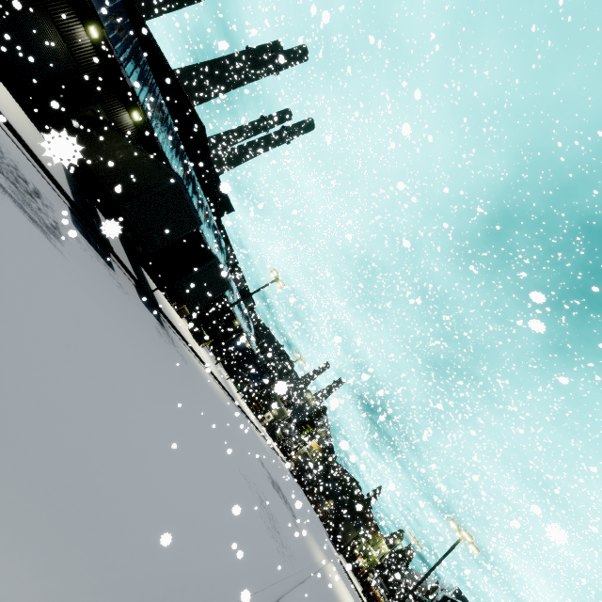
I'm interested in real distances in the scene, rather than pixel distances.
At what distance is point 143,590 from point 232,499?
7019 mm

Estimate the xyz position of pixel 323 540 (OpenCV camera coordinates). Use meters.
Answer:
(2.59, 28.03, 35.25)

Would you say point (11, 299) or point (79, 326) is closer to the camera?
point (11, 299)

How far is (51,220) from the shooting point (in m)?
9.48

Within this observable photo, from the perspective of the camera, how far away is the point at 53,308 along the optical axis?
616 cm

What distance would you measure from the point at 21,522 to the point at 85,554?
899 millimetres

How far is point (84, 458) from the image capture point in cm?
439

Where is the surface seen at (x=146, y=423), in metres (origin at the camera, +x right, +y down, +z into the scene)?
(-3.70, 2.94, 7.21)

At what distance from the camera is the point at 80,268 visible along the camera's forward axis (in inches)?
372

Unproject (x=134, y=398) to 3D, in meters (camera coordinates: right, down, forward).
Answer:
(-4.11, 2.39, 7.40)

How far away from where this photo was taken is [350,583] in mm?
35719

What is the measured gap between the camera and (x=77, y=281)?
848 cm

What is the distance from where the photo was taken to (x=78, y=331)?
263 inches

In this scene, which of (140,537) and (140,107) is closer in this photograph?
(140,537)

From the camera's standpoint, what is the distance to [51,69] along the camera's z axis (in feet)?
64.8

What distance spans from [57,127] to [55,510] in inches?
999

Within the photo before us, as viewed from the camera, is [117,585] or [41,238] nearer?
[117,585]

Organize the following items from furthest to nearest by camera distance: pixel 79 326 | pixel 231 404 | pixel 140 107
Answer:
pixel 231 404, pixel 140 107, pixel 79 326

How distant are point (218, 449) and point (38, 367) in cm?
967

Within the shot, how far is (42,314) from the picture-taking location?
566cm

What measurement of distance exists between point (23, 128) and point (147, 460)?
1439cm

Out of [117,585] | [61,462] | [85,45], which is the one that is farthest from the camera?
[85,45]

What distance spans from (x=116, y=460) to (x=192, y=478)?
3.47 m
